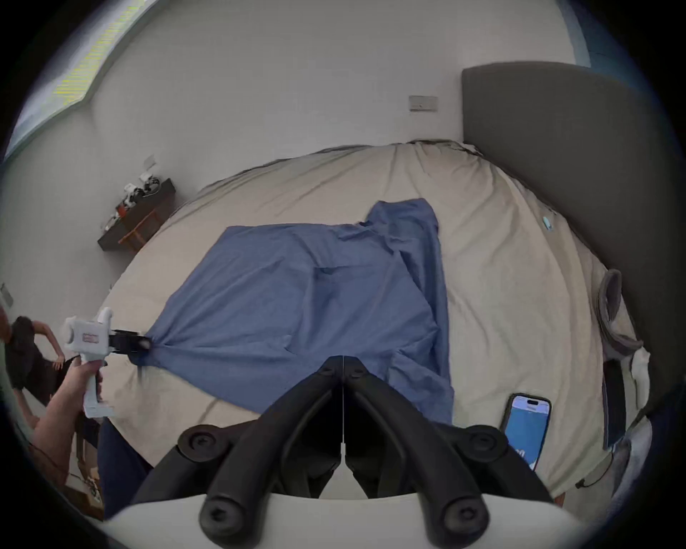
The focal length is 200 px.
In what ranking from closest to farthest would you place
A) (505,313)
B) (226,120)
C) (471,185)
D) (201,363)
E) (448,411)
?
1. (448,411)
2. (505,313)
3. (201,363)
4. (471,185)
5. (226,120)

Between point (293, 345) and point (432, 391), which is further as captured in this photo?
point (293, 345)

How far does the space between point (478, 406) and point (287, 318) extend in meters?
0.313

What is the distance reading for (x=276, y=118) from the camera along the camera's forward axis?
972 millimetres

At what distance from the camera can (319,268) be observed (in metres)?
0.391

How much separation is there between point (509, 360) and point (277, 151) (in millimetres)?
1480

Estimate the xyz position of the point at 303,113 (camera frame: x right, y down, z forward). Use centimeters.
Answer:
(-23.8, -96.9, 95.5)

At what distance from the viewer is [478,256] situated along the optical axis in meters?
0.342

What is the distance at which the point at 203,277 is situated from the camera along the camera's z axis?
454 millimetres

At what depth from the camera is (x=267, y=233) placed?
52.8cm

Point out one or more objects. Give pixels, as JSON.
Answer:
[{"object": "small wooden side table", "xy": [138, 219]}, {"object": "grey padded headboard", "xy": [556, 168]}]

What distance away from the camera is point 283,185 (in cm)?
79.0

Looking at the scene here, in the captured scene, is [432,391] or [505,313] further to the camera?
[505,313]

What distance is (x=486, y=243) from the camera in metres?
0.359

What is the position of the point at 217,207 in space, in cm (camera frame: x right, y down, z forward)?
(-60.2, -32.4, 82.0)

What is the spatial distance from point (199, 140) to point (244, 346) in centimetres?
158.3

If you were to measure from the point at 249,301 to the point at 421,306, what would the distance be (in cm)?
31.0

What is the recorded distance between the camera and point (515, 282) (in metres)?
0.283
